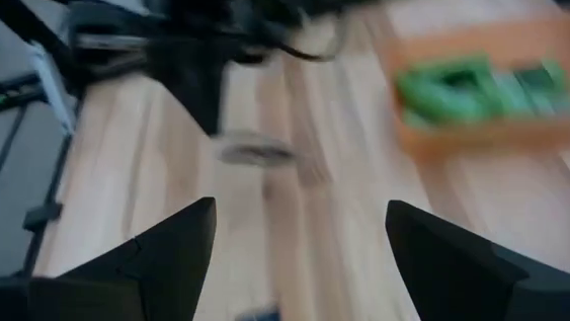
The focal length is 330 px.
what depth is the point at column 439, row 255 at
roughly 7.9 centimetres
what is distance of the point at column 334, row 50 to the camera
roughly 48.4 centimetres
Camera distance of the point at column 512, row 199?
roughly 32.3 centimetres
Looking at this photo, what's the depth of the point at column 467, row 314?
roughly 7.1 centimetres
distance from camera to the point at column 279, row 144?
roughly 42.4 centimetres
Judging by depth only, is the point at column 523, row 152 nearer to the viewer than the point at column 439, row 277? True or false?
false
